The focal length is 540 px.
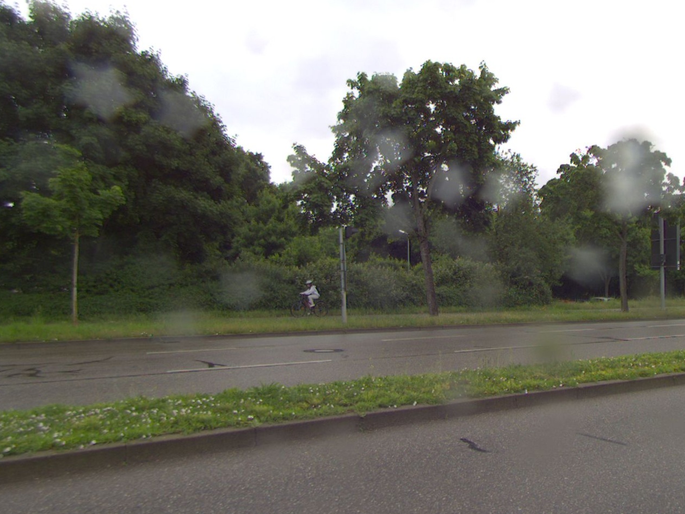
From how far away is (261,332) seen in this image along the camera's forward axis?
1719 centimetres

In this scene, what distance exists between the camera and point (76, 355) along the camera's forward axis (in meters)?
11.6

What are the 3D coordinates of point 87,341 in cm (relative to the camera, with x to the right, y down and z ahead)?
(-681, 220, 1532)

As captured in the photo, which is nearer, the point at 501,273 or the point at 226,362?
the point at 226,362

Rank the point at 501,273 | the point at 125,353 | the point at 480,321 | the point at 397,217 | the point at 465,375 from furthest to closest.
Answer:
the point at 501,273 > the point at 397,217 > the point at 480,321 > the point at 125,353 > the point at 465,375

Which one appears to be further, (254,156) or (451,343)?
(254,156)

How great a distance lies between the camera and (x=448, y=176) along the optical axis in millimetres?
23716

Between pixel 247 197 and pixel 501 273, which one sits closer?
pixel 501 273

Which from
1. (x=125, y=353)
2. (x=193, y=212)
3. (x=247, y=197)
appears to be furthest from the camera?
(x=247, y=197)

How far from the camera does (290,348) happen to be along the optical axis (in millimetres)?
12219

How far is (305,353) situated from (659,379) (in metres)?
6.63

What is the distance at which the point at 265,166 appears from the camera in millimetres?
46245

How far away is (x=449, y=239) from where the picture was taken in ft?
116

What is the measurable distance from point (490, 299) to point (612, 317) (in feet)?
24.0

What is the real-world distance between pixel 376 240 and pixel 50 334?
31.1m

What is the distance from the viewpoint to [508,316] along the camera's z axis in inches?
852

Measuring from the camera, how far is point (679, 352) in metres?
8.48

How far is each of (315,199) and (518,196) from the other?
19.5m

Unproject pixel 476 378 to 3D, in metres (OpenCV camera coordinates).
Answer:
(1.63, 1.42, 6.31)

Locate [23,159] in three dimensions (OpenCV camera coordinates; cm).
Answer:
(-1044, -308, 1935)

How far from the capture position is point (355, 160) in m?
22.3

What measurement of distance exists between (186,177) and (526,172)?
21.5 meters

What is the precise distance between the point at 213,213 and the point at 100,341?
958 centimetres
